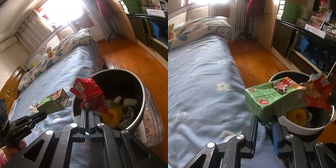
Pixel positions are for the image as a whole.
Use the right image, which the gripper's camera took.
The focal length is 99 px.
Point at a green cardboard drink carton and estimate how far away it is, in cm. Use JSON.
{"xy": [274, 99], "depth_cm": 11.6}
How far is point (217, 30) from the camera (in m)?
0.62
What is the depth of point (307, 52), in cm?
99.3
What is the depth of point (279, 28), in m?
1.18
